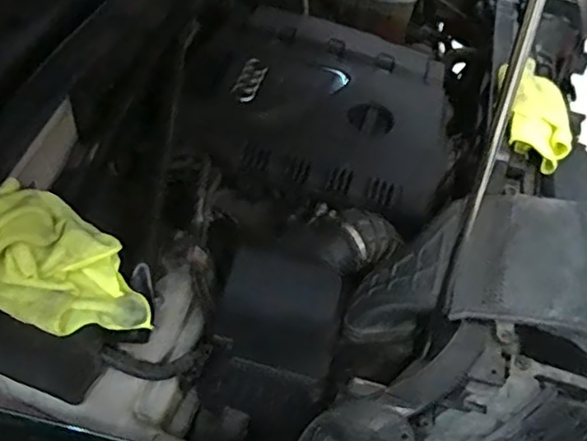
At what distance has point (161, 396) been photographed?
2.296 ft

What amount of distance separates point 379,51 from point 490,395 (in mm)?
742

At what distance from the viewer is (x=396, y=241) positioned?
902 millimetres

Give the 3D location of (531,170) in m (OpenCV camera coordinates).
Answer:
(0.417, -0.088, 1.043)

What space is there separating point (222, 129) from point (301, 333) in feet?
1.299

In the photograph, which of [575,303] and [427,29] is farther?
[427,29]

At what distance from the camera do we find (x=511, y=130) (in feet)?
3.449

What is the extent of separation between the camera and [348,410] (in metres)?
0.673

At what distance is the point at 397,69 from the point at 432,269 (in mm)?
523

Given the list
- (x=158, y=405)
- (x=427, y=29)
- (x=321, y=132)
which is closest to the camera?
(x=158, y=405)

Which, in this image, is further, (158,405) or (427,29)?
(427,29)

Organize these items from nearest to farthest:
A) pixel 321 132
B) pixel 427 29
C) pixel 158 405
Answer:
1. pixel 158 405
2. pixel 321 132
3. pixel 427 29

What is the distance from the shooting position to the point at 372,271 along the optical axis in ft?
2.877

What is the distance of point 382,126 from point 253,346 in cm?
50.4

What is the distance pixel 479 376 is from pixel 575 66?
3.401 ft

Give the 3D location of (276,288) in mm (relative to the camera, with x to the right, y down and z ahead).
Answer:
(-24, 94, 798)

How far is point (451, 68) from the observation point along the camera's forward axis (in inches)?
58.01

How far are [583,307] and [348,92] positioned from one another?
545mm

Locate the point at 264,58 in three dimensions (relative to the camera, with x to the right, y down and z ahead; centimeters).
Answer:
(-5.6, -31.4, 113.7)

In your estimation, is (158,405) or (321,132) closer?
(158,405)

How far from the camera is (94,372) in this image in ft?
2.117

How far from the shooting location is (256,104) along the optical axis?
3.472ft

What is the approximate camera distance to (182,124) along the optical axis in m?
0.959
